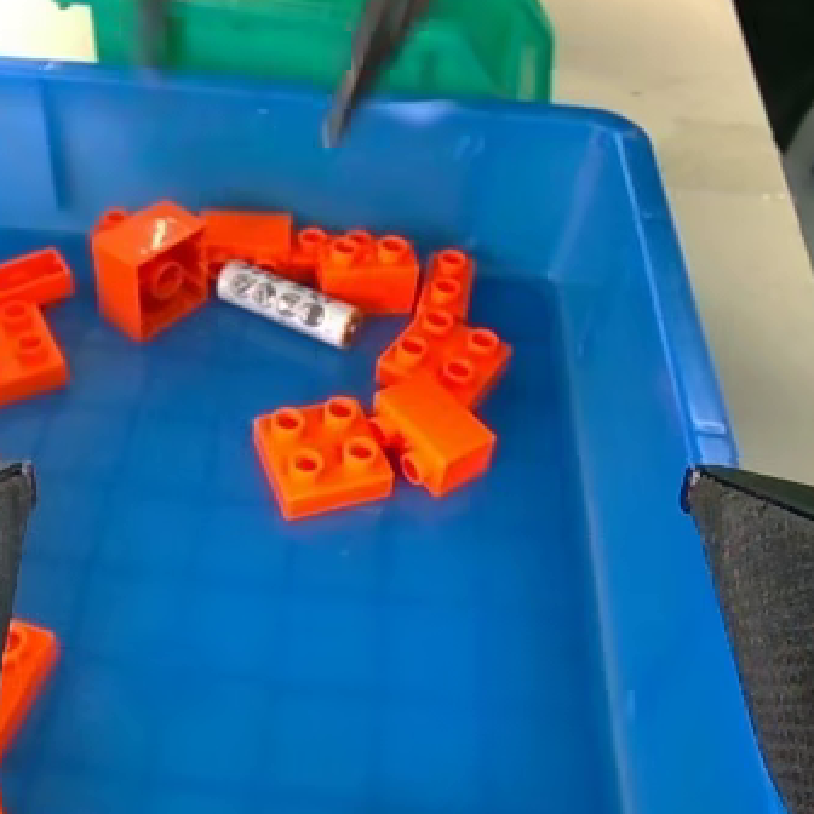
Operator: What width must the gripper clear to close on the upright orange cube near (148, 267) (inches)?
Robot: ~1.3 inches
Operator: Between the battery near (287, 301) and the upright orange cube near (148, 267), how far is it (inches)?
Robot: ~1.7 inches
